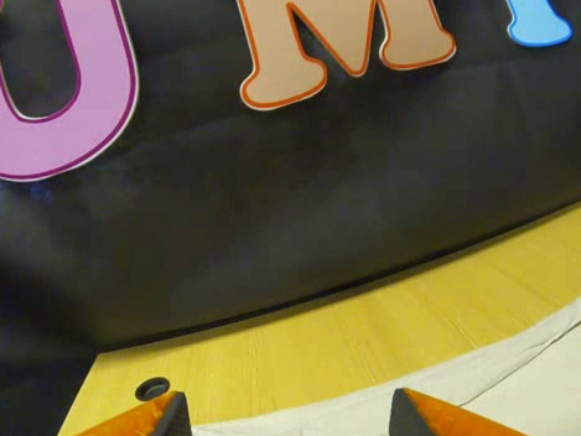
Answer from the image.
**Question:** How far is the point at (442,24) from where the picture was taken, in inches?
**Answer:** The point at (442,24) sits about 18.4 in away.

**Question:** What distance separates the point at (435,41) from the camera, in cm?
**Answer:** About 47.4 cm.

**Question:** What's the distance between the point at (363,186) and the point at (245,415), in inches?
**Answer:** It's about 14.1 in.

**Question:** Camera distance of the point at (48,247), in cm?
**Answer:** Estimated at 44.0 cm.

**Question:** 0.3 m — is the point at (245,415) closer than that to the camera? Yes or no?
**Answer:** No

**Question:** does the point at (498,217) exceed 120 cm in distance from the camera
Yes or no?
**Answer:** No

